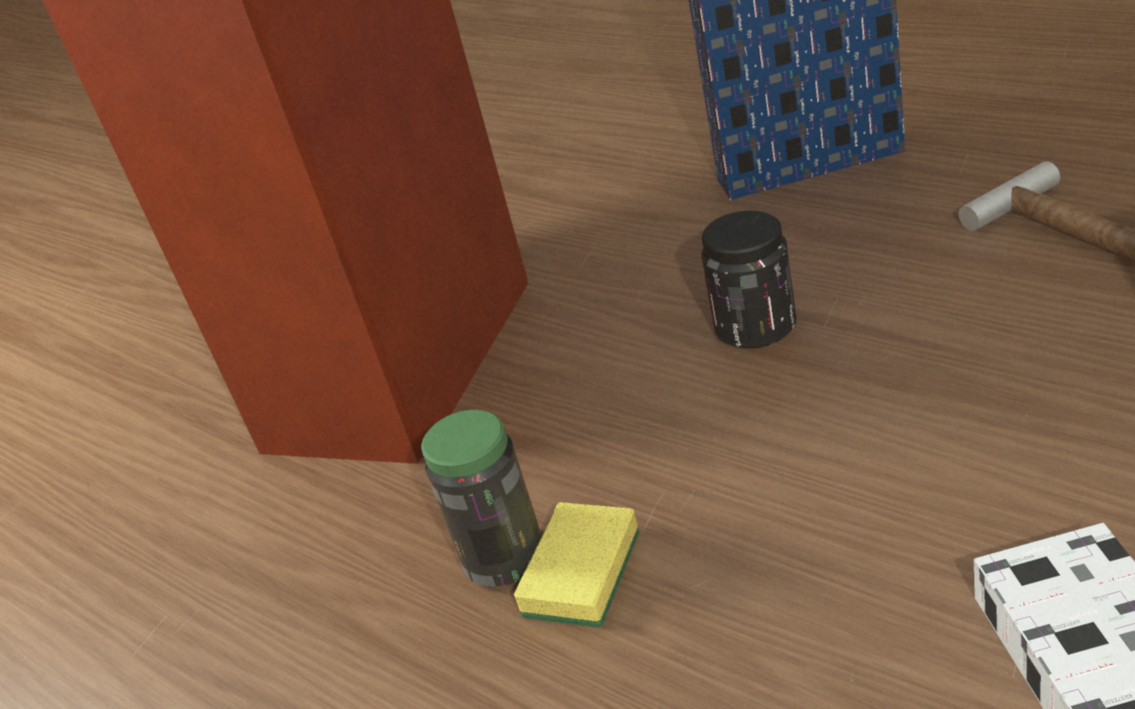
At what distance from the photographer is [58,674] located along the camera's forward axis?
37.44 inches

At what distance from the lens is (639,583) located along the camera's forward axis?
896 mm

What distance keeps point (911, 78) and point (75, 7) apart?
38.94 inches

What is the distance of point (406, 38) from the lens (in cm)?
102.9

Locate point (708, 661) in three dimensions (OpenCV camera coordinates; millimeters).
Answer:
(97, 211, 824)

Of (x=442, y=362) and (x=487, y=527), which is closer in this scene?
(x=487, y=527)

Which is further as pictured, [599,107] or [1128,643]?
[599,107]

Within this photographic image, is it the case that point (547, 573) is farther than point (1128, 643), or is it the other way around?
point (547, 573)

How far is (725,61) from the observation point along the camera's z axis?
4.060ft

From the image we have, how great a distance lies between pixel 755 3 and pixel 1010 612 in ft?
2.28

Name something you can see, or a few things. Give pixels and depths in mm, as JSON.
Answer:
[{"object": "sponge", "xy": [577, 564], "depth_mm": 889}, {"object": "hammer", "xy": [1046, 211], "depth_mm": 1141}]

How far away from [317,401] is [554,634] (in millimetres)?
326

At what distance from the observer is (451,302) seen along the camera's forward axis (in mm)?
1116

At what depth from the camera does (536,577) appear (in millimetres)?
887

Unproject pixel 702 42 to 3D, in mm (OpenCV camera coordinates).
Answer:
(139, -322, 1235)

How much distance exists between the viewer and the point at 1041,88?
138.3cm

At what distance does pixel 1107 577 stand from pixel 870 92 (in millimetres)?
674

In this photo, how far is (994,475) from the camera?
0.91 m
